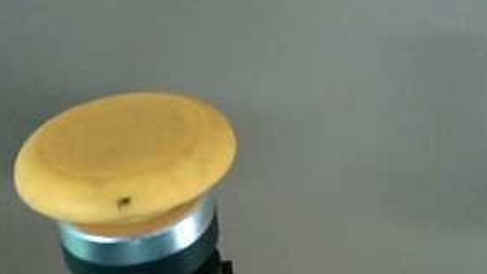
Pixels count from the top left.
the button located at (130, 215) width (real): 0.039 metres
